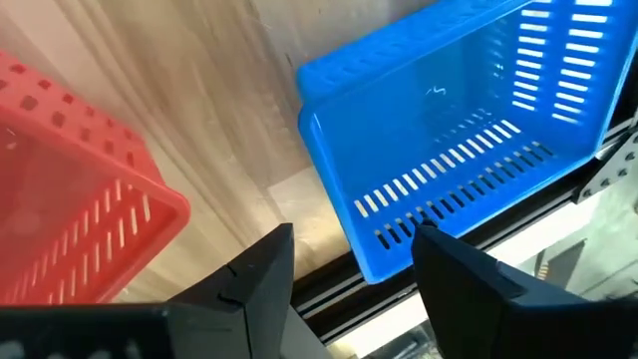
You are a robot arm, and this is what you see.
In this image, how far are the gripper's fingertips from the red basket near 69,219? Say it as you would aloud. -> thirteen centimetres
Looking down from my wrist, is the blue basket near 450,110 off to my left? -> no
How far must I push the gripper forward so the fingertips line up with the blue basket near 450,110? Say it as you would aloud. -> eleven centimetres
